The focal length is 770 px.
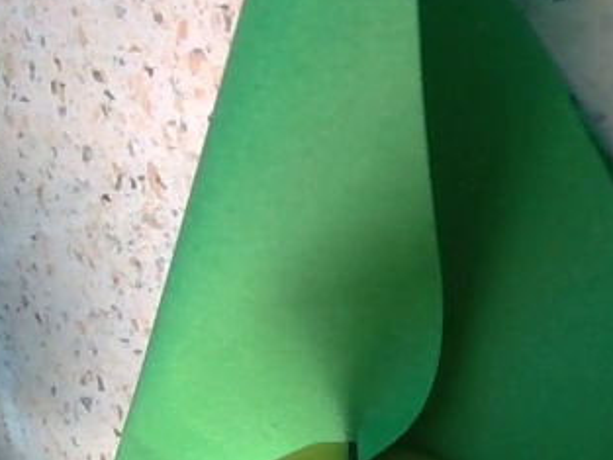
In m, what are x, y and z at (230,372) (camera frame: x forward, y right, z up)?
(0.101, -0.010, -0.018)

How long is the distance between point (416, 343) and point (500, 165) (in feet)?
0.073

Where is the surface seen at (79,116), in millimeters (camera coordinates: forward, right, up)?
(129, -38, 19)

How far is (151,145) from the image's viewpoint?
11.5 centimetres

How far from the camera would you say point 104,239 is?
0.436 ft

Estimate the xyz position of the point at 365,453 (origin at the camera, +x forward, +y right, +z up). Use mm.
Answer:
(88, 7, -25)

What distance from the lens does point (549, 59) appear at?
0.210 feet

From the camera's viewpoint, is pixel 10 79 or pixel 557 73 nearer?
pixel 557 73

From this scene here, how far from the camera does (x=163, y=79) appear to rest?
10.8cm

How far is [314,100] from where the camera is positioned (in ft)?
0.256

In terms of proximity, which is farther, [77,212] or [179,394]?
[77,212]

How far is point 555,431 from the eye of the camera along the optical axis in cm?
7.1

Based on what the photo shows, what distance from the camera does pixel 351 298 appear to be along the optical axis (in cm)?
8.4

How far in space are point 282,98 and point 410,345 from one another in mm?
29

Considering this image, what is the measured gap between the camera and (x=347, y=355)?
0.087 meters

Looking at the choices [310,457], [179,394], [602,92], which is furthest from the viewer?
[179,394]

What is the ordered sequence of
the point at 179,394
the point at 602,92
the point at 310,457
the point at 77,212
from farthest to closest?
the point at 77,212, the point at 179,394, the point at 310,457, the point at 602,92

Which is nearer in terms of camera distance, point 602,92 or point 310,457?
point 602,92

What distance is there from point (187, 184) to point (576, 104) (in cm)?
6.2

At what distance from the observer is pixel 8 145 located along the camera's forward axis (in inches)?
5.99

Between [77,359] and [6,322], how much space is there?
0.107 feet

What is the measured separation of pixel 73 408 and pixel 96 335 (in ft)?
0.083

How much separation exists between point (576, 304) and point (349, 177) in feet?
0.085
